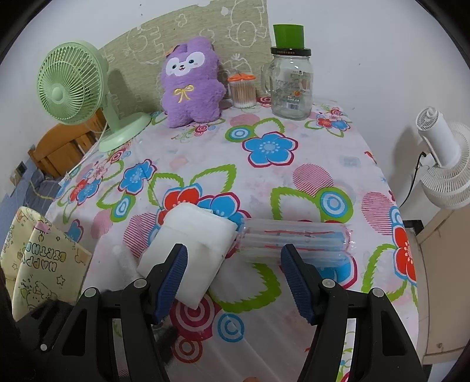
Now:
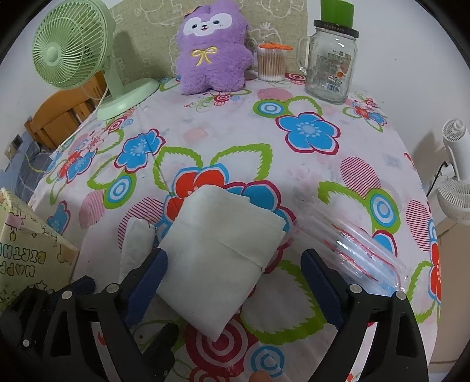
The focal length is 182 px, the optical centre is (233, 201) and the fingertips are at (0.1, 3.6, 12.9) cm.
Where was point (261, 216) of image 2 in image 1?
[219, 221]
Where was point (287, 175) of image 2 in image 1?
[246, 186]
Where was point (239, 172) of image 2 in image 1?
[210, 188]
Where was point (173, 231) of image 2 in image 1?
[160, 234]
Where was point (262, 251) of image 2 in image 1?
[222, 244]
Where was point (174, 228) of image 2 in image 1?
[161, 232]
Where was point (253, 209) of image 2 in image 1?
[214, 217]
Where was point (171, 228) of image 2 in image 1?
[159, 232]
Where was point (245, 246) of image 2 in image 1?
[210, 241]
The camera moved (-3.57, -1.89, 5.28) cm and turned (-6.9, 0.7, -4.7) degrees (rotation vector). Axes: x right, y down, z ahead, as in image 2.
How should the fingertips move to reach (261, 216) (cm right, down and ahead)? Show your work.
In image 1: (219, 221)
Lens distortion: small
Without the rotation = (219, 221) rotated by (6.9, -0.7, 4.7) degrees = (216, 198)
Shift in x = 216 - 261 = -45 px
Pixels from centre = 216 - 233 = -17 px
Depth = (focal length * move right - pixels from centre * move ahead) / shift = (182 * (-3.57) - (-17) * 5.28) / (-45) = (-649.74 - (-89.76)) / (-45) = -559.98 / (-45) = 12.4 cm
Right of the camera = (x - centre x) * depth / focal length = (261 - 233) * 12.4 / 182 = 1.9 cm
Down from the camera = (y - centre y) * depth / focal length = (216 - 201) * 12.4 / 182 = 1.0 cm
From the fingertips = (right, down, depth) - fingertips = (1.9, 1.0, 12.4) - (0.1, 3.6, 12.9) = (1.8, -2.6, -0.5) cm
Would the fingertips close on that exact spot? no
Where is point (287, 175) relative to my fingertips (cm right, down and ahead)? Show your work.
In image 1: (246, 186)
Lens distortion: small
Without the rotation = (246, 186) rotated by (6.9, -0.7, 4.7) degrees = (246, 165)
Shift in x = 246 - 287 = -41 px
Pixels from centre = 246 - 233 = 13 px
Depth = (focal length * move right - pixels from centre * move ahead) / shift = (182 * (-3.57) - 13 * 5.28) / (-41) = (-649.74 - 68.64) / (-41) = -718.38 / (-41) = 17.5 cm
Right of the camera ~ 5.4 cm
Down from the camera ~ -2.6 cm
From the fingertips = (right, down, depth) - fingertips = (5.4, -2.6, 17.5) - (0.1, 3.6, 12.9) = (5.3, -6.2, 4.6) cm
Would the fingertips close on that exact spot? no
